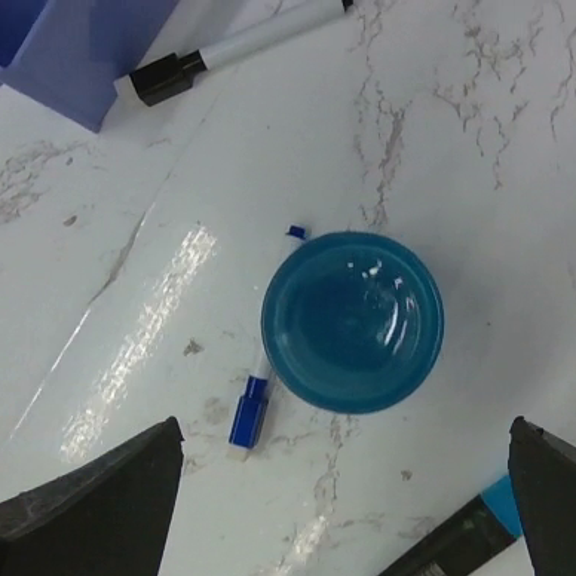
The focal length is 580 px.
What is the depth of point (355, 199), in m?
0.27
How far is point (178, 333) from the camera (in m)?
0.28
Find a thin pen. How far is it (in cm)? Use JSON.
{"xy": [227, 57], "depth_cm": 26.1}
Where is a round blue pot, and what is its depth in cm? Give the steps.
Location: (354, 319)
Opposite edges: (260, 323), (443, 323)
Size in pixels = 443 - 260 = 183 px
True size ≈ 6.4 cm
Depth = focal length × true size / size in pixels = 580 × 6.4 / 183 = 20.3 cm
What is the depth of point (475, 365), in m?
0.27
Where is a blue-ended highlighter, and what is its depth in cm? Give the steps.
Location: (452, 564)
Opposite edges: (432, 530), (468, 575)
Size in pixels = √((468 - 432)² + (575 - 530)²) = 58 px
True size ≈ 2.6 cm
Depth = focal length × true size / size in pixels = 580 × 2.6 / 58 = 26.0 cm
